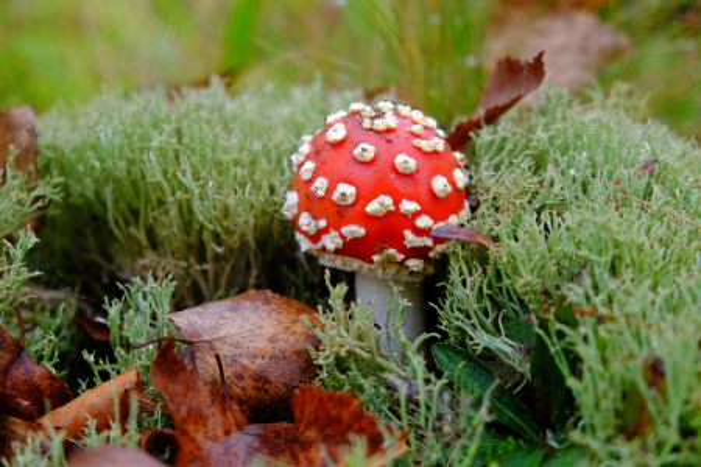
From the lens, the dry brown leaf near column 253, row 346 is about 0.186 metres away.
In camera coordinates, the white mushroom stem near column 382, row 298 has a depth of 0.212 metres.
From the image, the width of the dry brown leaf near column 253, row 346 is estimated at 0.044 metres.
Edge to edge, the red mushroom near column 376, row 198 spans 0.052 metres.
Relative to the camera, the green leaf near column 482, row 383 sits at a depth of 0.165 metres.
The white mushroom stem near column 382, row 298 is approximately 0.023 metres in width.
